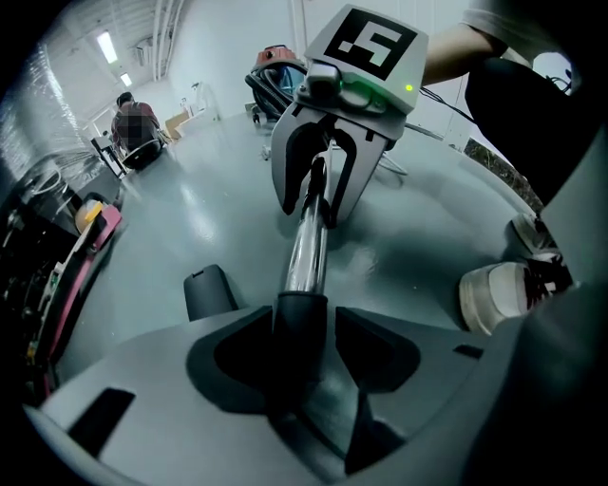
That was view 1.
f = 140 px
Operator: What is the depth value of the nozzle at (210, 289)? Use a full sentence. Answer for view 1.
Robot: Looking through the camera, the nozzle at (210, 289) is about 117 mm away.
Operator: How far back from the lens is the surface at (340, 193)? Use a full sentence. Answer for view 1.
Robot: The surface at (340, 193) has a depth from the camera of 126 mm.
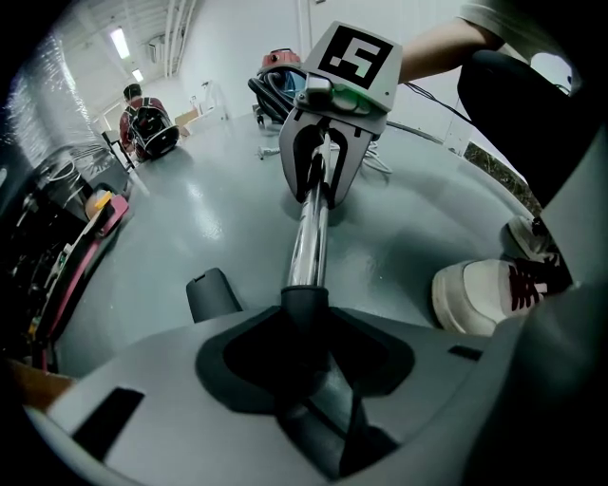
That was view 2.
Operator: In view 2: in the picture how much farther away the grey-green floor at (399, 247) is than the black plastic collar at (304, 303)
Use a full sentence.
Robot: Taking the black plastic collar at (304, 303) as the reference, the grey-green floor at (399, 247) is farther away by 74 mm.
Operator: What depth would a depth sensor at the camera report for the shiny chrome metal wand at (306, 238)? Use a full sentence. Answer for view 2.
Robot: The z-distance from the camera to the shiny chrome metal wand at (306, 238) is 124 mm.
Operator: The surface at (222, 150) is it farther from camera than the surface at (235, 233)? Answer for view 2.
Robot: yes
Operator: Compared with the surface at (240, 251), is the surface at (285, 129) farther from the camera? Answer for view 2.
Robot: no
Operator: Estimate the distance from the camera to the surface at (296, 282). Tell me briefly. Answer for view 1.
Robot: The surface at (296, 282) is at a depth of 105 mm.
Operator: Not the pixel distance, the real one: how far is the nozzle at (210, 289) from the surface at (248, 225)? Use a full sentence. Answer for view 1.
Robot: The vector from the nozzle at (210, 289) to the surface at (248, 225) has a length of 111 mm.
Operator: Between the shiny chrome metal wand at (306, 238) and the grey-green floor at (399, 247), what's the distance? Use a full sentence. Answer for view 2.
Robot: Between the shiny chrome metal wand at (306, 238) and the grey-green floor at (399, 247), the distance is 135 mm.
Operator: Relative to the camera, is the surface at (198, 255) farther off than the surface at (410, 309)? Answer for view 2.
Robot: yes
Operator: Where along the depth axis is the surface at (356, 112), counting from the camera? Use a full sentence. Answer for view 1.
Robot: The surface at (356, 112) appears at a camera distance of 97 mm.
